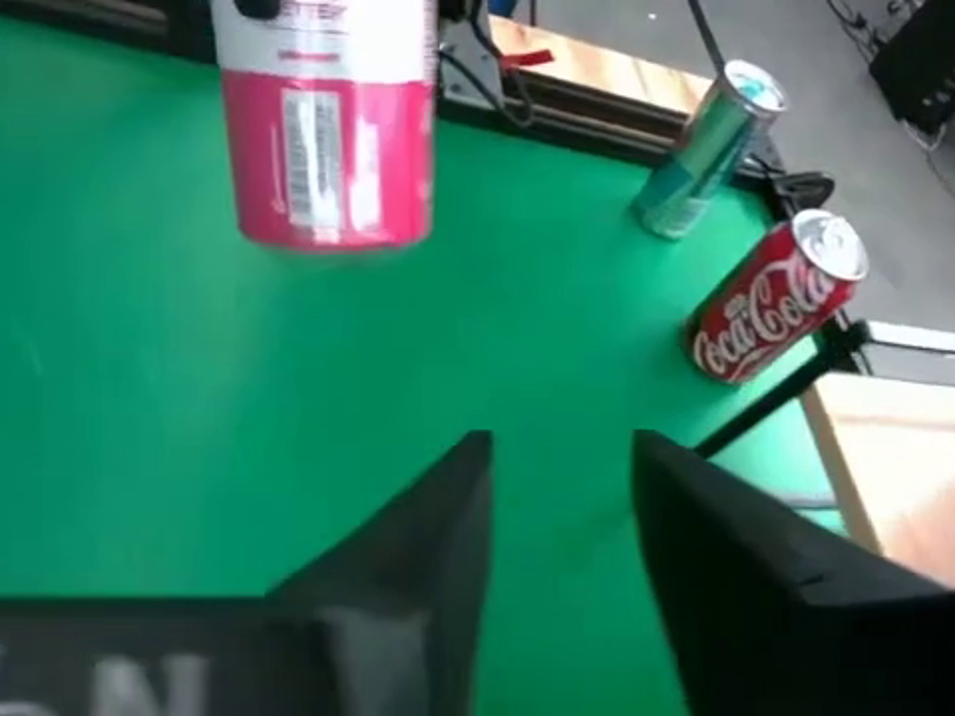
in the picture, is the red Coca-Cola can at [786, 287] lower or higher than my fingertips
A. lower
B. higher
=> B
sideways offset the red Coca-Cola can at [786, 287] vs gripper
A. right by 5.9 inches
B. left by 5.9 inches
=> A
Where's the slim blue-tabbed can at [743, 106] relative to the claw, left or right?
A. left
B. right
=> B
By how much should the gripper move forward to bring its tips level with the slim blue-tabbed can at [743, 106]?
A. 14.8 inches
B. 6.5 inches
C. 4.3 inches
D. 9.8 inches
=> A
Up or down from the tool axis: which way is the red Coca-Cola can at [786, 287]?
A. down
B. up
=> A
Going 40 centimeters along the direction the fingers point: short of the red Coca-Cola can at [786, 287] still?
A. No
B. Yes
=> A
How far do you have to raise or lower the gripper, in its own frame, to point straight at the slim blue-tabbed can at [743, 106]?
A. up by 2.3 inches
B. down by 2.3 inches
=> A
